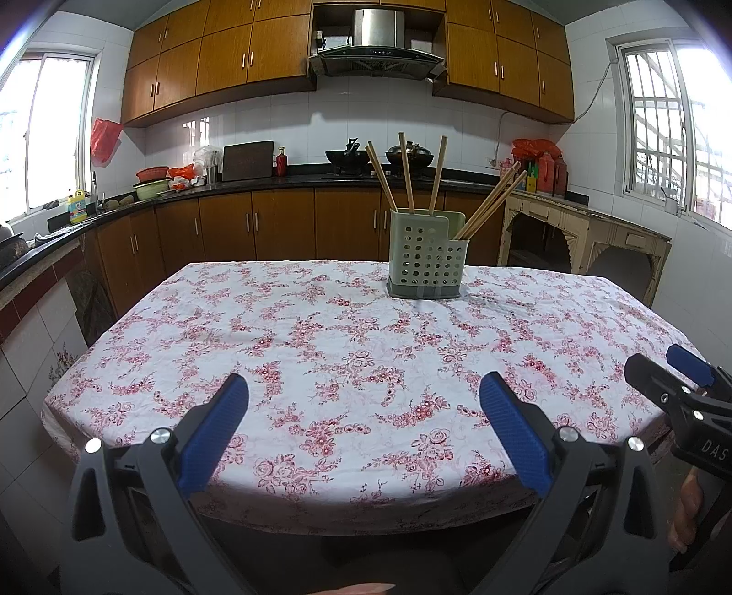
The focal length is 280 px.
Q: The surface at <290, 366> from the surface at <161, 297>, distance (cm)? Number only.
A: 34.9
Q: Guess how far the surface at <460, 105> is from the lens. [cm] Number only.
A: 173.4
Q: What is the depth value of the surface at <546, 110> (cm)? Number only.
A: 141.5
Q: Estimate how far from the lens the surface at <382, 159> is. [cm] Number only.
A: 193.5
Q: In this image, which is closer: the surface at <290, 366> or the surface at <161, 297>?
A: surface at <290, 366>
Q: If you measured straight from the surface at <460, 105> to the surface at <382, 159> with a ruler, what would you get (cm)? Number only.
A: 80.2
